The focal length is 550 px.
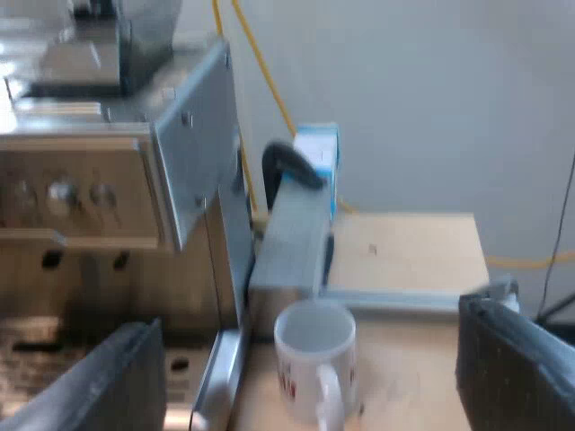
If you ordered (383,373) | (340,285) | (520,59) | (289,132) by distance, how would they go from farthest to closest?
(289,132) → (520,59) → (340,285) → (383,373)

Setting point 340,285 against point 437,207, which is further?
point 437,207

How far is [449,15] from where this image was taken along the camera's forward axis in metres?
1.080

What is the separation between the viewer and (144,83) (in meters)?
0.464

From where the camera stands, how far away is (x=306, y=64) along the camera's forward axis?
3.882 feet

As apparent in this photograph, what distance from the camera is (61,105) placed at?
0.431m

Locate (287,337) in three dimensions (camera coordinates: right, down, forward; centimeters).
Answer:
(-0.8, 11.6, 56.7)

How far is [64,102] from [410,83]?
86.9cm

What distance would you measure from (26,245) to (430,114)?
94.0 cm

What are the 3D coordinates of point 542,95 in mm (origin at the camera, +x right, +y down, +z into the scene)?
(502, -264, 1127)

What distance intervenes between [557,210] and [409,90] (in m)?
0.435

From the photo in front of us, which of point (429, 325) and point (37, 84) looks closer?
point (37, 84)

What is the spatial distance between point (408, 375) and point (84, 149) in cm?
41.4

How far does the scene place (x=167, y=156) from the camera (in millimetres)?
402

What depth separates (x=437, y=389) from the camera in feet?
1.940

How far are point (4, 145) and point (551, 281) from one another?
127.6cm

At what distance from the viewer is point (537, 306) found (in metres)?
1.393

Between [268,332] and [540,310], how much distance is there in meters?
0.987

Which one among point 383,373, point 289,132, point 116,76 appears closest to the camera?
point 116,76

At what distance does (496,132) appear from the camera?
3.881 ft

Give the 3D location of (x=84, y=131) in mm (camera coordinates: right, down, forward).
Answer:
(-148, -66, 388)

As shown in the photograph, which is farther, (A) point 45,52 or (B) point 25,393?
(B) point 25,393

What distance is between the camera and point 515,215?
1.270 m
